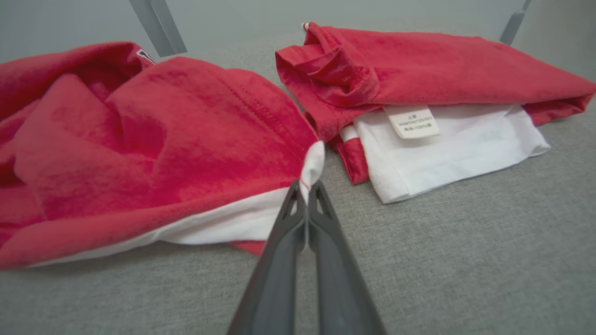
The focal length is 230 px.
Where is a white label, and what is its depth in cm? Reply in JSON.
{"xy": [412, 121], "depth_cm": 14.2}
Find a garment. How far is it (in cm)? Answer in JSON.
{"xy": [154, 150], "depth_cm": 12.8}
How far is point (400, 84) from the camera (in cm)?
13.8
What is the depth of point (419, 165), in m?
0.136
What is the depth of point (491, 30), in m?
0.657
